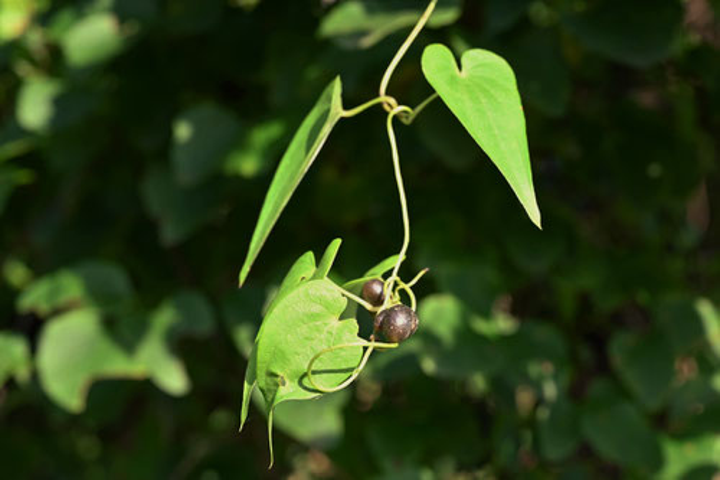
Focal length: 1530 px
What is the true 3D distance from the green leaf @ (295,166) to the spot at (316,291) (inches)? 2.2 inches
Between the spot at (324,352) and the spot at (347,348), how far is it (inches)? 0.3 inches
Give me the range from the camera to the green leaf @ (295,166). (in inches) 19.4 inches
